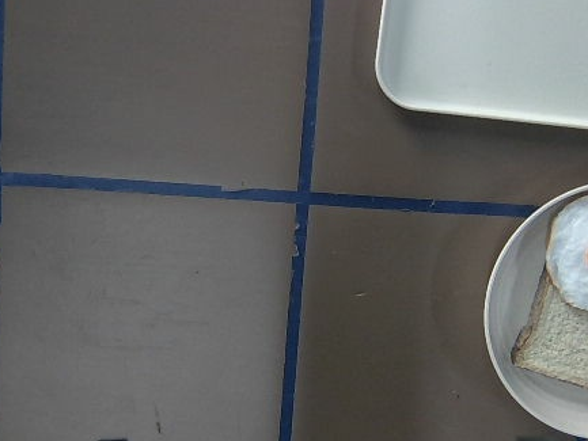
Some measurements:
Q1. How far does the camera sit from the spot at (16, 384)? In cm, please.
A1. 49.6 centimetres.

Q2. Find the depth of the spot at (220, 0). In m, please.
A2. 0.475 metres.

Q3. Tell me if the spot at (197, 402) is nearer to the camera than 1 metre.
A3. Yes.

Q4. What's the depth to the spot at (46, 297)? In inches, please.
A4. 19.3 inches.

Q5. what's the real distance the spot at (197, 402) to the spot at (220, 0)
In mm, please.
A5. 314 millimetres.

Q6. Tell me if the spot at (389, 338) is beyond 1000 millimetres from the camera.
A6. No.

